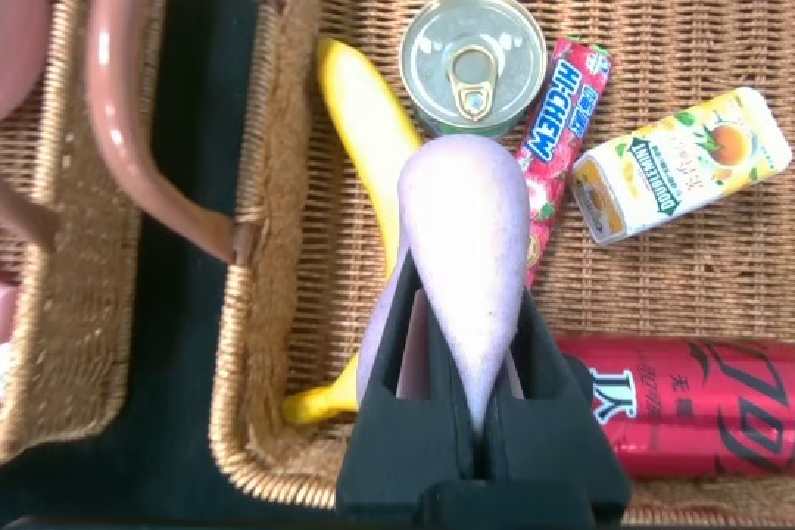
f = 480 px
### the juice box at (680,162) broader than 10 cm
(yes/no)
No

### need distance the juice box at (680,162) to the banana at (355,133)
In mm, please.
About 140 mm

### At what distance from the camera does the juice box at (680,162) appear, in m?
About 0.202 m

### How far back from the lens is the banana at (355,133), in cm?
About 20.6 cm

